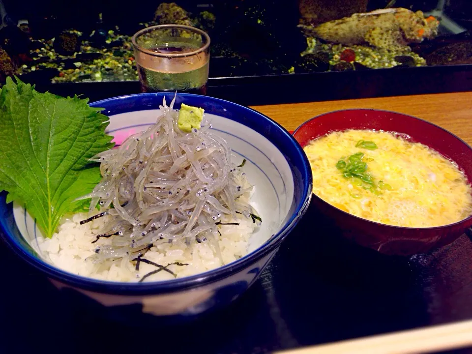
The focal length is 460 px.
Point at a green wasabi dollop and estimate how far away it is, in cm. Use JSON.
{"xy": [190, 118], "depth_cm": 25.8}
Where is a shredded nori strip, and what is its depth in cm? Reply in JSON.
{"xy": [160, 268], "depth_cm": 23.1}
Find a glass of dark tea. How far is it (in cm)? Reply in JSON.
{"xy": [172, 58], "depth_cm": 32.4}
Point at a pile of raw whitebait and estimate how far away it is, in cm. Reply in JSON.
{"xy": [167, 189], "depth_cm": 25.3}
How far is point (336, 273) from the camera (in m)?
0.26
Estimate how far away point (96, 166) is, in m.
0.28
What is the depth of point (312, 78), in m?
0.45
